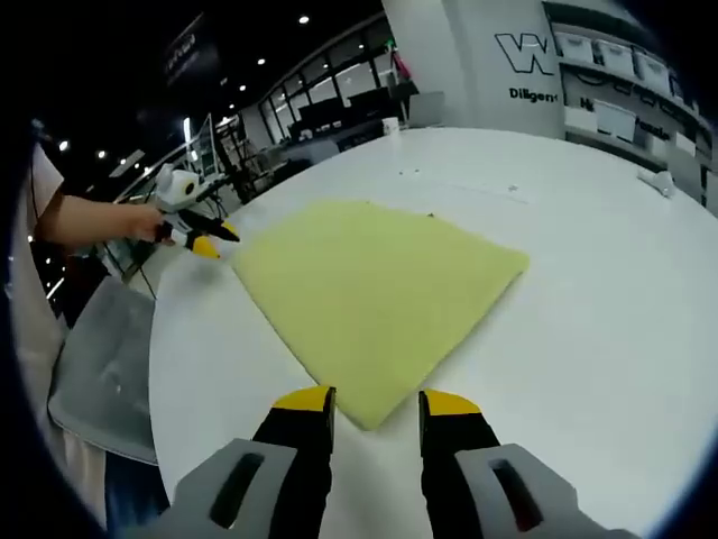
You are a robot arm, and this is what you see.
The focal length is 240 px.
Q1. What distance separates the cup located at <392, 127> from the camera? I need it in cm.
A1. 87.3 cm

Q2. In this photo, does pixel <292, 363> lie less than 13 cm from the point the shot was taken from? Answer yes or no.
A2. no

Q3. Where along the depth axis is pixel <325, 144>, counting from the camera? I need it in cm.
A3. 203.6 cm

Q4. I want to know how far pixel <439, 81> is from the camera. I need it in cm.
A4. 169.4 cm

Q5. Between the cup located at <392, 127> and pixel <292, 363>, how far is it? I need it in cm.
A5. 101.8 cm

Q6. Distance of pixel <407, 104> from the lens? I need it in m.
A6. 2.033 m

